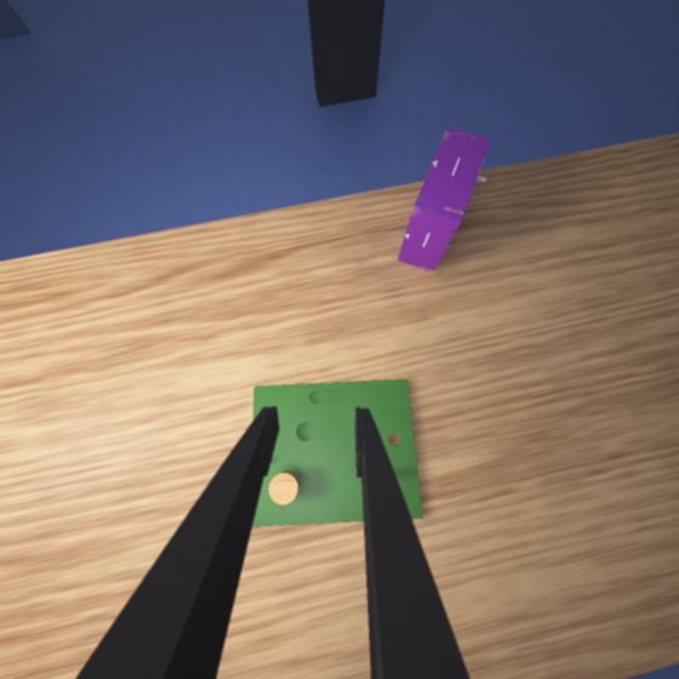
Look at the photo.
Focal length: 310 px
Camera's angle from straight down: 17 deg
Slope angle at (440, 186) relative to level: 0 deg
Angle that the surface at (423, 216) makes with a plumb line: 1 deg
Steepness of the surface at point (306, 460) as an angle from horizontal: 0 deg
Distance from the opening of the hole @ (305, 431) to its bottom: 0.7 cm
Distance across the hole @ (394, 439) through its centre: 1.7 cm
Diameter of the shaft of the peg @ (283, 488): 3.4 cm
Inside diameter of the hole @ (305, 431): 2.5 cm
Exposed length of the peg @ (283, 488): 2.8 cm
